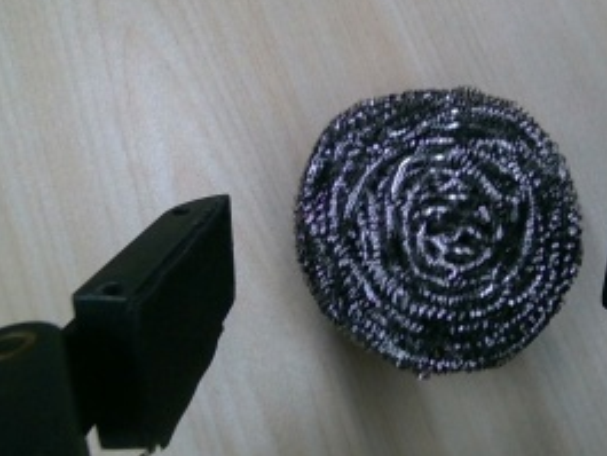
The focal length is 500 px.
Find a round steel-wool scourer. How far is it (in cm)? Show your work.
Pixel: (440, 228)
Edge pixels: (297, 249), (577, 214)
Apparent size = sqrt((577 - 297)^2 + (249 - 214)^2) = 282 px
True size: about 5.6 cm
Distance = focal length * true size / apparent size = 500 * 5.6 / 282 = 9.9 cm
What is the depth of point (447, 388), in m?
0.128
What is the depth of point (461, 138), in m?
0.097
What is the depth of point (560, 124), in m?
0.135
